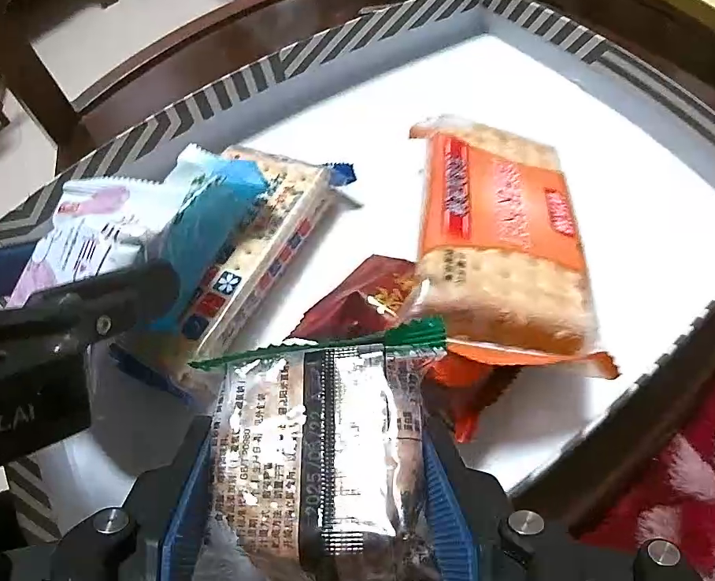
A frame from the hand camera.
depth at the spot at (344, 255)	19.9 centimetres
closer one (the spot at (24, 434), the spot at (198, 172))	the spot at (24, 434)
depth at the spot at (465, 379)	13.6 centimetres
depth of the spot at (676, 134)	20.0 centimetres
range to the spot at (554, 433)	14.9 centimetres
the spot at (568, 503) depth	13.8 centimetres
